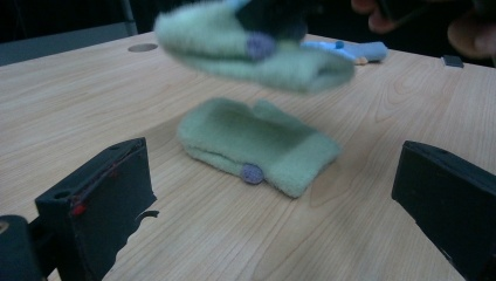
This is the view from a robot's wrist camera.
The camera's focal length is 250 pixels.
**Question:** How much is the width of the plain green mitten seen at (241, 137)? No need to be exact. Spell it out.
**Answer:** four inches

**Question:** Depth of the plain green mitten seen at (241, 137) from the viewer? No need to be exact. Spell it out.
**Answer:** seven inches

